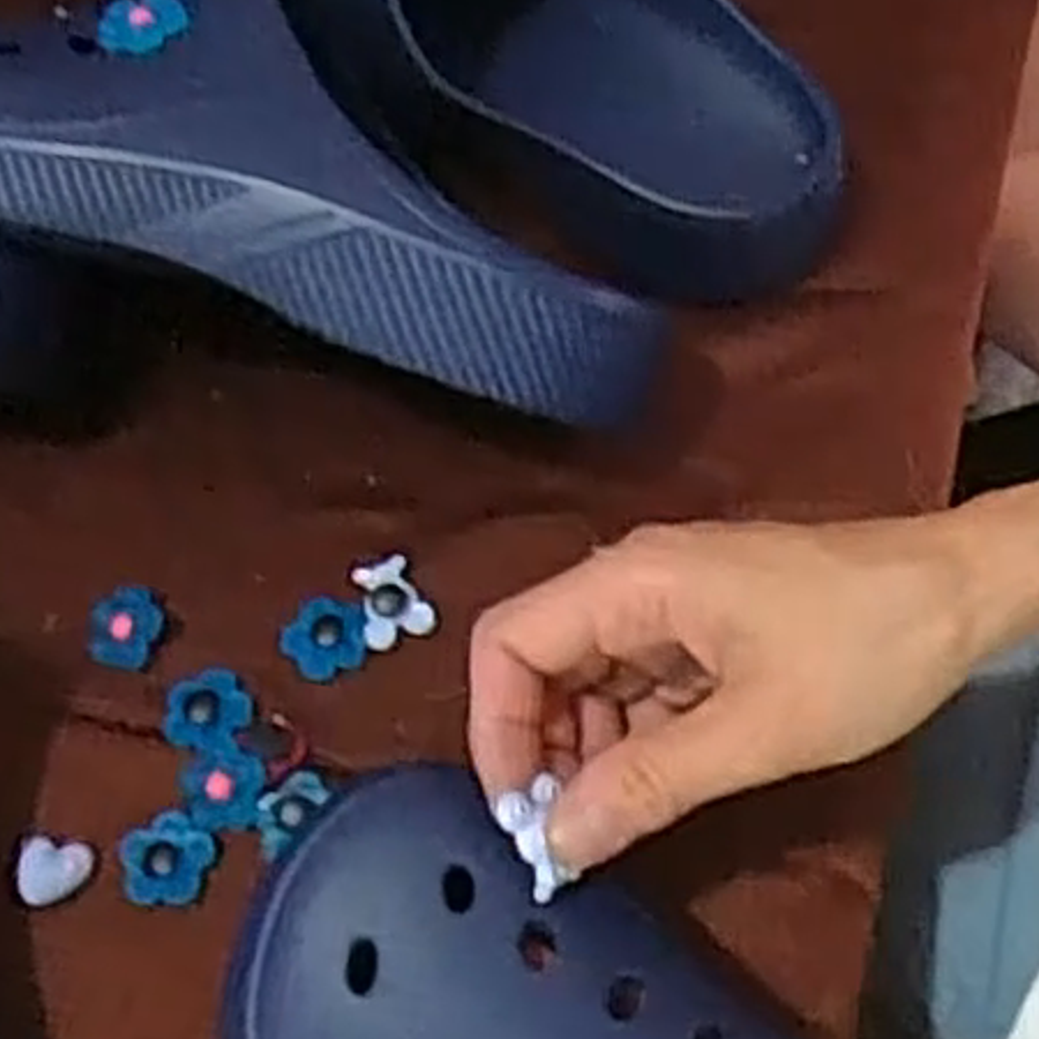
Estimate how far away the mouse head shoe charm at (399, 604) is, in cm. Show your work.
Opposite edges: (360, 564), (394, 648)
Actual size ≈ 2.7 cm
Apparent size = sqrt((394 - 360)^2 + (648 - 564)^2) = 91 px
Focal length ≈ 1530 px
Distance = focal length * actual size / apparent size = 1530 * 2.7 / 91 = 45.4 cm
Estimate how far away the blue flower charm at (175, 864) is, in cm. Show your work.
Opposite edges: (117, 854), (220, 854)
Actual size ≈ 2.8 cm
Apparent size = 220 - 117 = 103 px
Distance = focal length * actual size / apparent size = 1530 * 2.8 / 103 = 41.6 cm
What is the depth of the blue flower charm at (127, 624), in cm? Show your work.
Opposite edges: (128, 586), (128, 671)
Actual size ≈ 2.6 cm
Apparent size = 671 - 586 = 85 px
Distance = focal length * actual size / apparent size = 1530 * 2.6 / 85 = 46.8 cm
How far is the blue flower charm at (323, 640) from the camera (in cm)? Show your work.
Opposite edges: (279, 647), (366, 647)
Actual size ≈ 2.6 cm
Apparent size = 366 - 279 = 87 px
Distance = focal length * actual size / apparent size = 1530 * 2.6 / 87 = 45.7 cm
